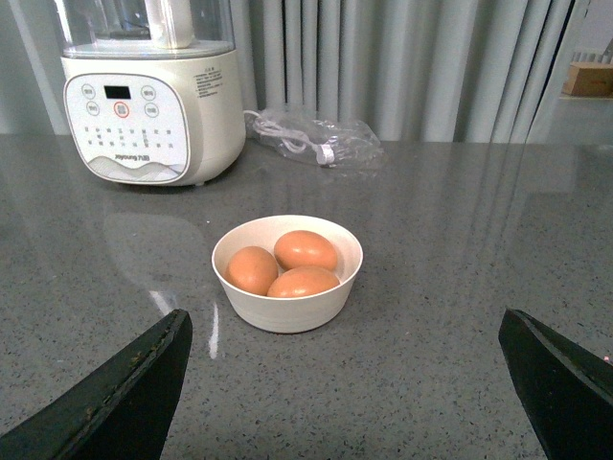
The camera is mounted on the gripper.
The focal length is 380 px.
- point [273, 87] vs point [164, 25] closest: point [164, 25]
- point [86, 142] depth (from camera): 0.465 m
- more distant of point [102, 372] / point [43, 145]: point [43, 145]
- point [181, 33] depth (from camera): 0.438 m
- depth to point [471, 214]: 0.459 m
